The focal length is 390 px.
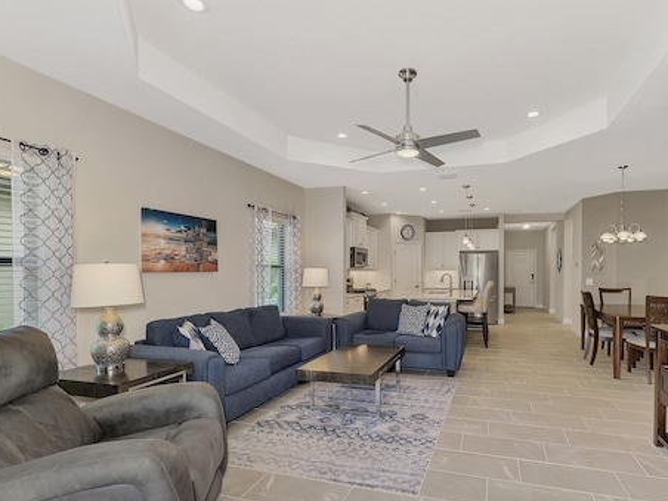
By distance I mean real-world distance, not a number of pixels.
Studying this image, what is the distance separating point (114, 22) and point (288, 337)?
3.77 m

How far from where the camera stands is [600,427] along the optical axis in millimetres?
2981

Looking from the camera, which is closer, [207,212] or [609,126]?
[609,126]

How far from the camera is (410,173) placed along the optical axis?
553cm

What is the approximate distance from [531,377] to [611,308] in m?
1.80

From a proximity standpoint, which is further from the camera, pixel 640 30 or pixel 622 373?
pixel 622 373

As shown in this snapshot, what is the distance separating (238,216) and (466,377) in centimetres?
350

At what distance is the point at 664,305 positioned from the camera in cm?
391

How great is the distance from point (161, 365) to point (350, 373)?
1.46 m

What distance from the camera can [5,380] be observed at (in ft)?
5.96

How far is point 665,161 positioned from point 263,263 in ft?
18.0

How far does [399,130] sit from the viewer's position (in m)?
4.48

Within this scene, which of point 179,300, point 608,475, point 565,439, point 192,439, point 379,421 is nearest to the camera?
point 192,439

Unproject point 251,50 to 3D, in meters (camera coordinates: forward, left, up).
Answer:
(3.08, 0.58, 1.48)

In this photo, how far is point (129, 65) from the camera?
2.93m

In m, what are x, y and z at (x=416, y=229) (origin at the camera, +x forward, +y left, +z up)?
(10.21, -2.22, 0.54)

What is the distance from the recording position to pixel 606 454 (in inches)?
99.9

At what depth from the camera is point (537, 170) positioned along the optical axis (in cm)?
512

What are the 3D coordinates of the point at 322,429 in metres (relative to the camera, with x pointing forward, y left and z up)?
(3.25, 0.07, -1.48)

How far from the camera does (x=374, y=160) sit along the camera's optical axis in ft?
18.1

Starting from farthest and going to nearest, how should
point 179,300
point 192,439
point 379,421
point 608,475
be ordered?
1. point 179,300
2. point 379,421
3. point 608,475
4. point 192,439

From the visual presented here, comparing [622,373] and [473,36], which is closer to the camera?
[473,36]

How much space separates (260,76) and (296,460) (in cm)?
304
